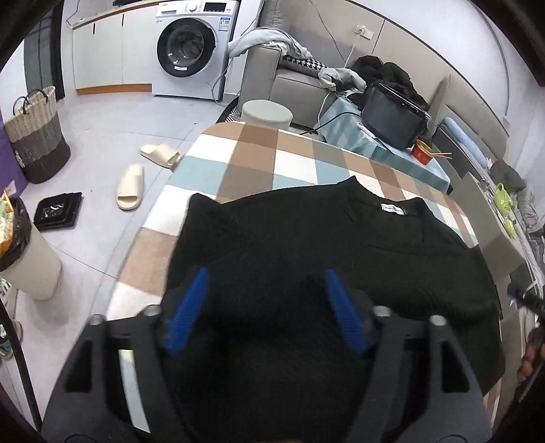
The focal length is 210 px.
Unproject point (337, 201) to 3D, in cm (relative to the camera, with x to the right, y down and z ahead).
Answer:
(9.6, -1.7, 27.7)

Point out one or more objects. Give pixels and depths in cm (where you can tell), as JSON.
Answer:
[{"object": "checked table", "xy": [258, 153], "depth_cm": 32.3}, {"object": "bin", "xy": [27, 262]}, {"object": "black knit sweater", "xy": [324, 245], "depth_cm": 22.6}, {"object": "basket", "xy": [35, 134]}]

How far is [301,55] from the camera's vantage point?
1.178 metres

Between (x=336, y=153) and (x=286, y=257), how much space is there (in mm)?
272

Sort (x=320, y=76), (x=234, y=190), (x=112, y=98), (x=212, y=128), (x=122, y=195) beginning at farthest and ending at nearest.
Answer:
(x=112, y=98) → (x=320, y=76) → (x=122, y=195) → (x=212, y=128) → (x=234, y=190)

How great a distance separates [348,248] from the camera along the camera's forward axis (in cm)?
23.3

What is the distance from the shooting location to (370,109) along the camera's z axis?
777 mm

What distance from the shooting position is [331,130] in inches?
43.50

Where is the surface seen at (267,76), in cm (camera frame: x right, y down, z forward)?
(0.5, -90.5, 117.1)

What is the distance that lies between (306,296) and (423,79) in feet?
9.863

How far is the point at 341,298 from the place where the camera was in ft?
0.281

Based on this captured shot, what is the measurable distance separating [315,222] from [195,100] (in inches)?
67.92

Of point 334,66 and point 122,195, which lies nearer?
point 122,195

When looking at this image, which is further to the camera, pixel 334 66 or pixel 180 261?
pixel 334 66

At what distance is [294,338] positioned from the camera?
5.86 inches

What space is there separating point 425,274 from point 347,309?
0.248 metres

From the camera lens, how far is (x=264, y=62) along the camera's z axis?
109.0cm

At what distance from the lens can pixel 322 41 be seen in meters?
1.444
